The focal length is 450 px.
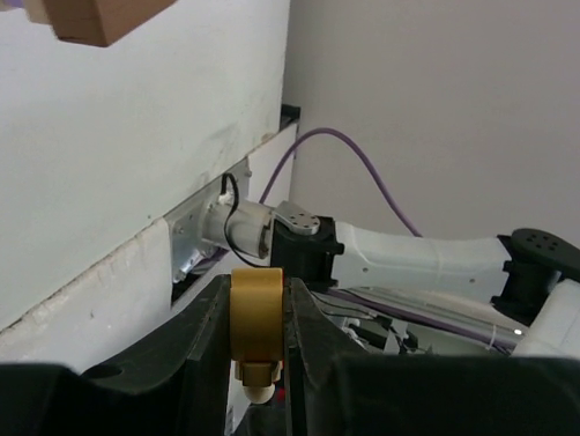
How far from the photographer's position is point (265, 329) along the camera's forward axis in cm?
12.2

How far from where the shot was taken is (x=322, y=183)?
2.583 ft

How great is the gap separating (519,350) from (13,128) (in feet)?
1.346

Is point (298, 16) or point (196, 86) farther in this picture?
point (298, 16)

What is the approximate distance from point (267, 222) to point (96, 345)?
21.8 cm

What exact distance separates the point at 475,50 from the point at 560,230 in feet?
0.975

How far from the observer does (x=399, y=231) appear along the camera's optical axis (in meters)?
0.775

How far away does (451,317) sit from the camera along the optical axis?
2.543 feet

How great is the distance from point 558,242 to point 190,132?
1.346 ft

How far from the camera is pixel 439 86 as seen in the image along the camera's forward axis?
0.657 metres

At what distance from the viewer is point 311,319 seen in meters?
0.102

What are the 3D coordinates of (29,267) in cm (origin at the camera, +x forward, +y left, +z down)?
(29.6, 17.7, 3.4)

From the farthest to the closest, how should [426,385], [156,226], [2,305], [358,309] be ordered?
1. [358,309]
2. [156,226]
3. [2,305]
4. [426,385]

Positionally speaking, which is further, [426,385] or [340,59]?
[340,59]

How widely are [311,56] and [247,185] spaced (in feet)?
0.772

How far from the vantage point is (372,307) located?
81.1 centimetres

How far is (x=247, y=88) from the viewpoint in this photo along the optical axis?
0.567 m

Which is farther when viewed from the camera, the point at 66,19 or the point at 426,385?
the point at 66,19

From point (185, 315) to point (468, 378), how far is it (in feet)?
0.270

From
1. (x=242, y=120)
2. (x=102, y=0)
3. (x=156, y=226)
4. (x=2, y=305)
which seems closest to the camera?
(x=102, y=0)

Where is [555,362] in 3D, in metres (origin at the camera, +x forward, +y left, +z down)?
(0.036, -0.021, 0.012)

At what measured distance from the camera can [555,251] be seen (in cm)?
47.3

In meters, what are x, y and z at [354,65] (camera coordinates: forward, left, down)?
(0.685, -0.095, -0.227)
